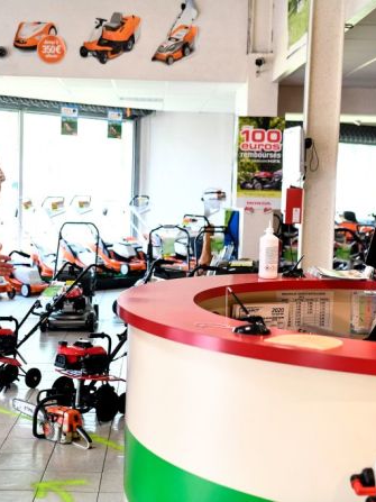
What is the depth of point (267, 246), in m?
4.059
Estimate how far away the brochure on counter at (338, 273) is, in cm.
419.5
